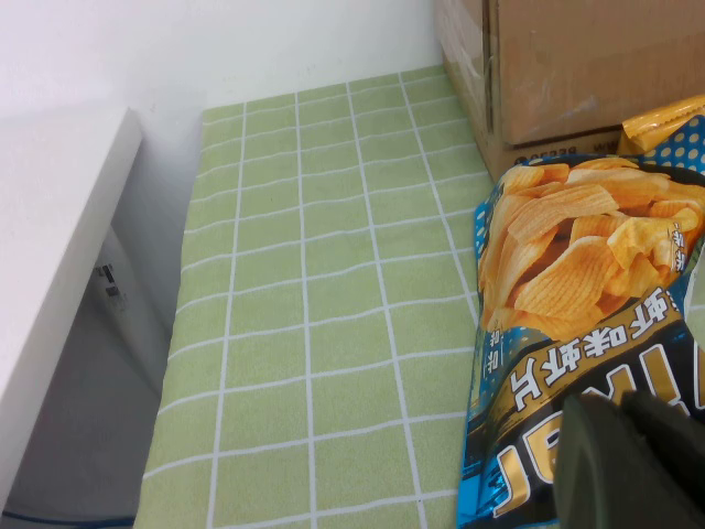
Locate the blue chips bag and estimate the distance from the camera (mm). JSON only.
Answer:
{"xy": [573, 276], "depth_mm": 309}

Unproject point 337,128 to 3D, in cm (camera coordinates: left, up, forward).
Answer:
(0.9, 12.4, 57.0)

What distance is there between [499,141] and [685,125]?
0.348 ft

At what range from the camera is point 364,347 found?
0.372m

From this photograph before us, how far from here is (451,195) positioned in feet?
1.532

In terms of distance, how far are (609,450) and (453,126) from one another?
474 mm

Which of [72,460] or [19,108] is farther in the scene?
[72,460]

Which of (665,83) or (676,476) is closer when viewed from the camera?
(676,476)

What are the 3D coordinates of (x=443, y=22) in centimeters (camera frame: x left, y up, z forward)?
(-7.6, 20.0, 53.3)

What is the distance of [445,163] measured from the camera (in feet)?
1.641

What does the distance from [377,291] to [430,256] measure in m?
0.044

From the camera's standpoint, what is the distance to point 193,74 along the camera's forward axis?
615 millimetres

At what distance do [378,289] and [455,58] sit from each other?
0.683 feet

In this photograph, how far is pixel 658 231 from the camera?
308 millimetres

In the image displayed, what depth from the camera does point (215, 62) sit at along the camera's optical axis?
0.610 metres

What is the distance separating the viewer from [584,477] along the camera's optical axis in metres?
0.095

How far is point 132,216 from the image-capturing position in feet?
2.312

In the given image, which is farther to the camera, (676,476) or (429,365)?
(429,365)

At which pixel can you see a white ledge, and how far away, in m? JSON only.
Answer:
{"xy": [55, 220], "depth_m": 0.496}
